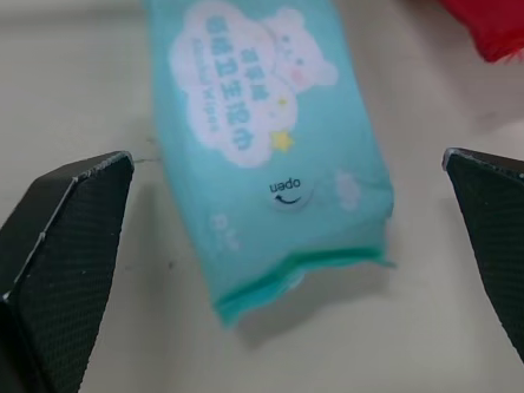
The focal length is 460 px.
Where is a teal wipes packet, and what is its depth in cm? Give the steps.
Location: (276, 170)
Edges: (157, 132), (352, 71)
Size in pixels = √((352 − 157)² + (132 − 71)²) = 204 px
True size ≈ 4.6 cm
Depth = focal length × true size / size in pixels = 460 × 4.6 / 204 = 10.4 cm
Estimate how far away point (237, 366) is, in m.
0.095
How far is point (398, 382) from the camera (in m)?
0.094
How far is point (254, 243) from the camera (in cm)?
9.3
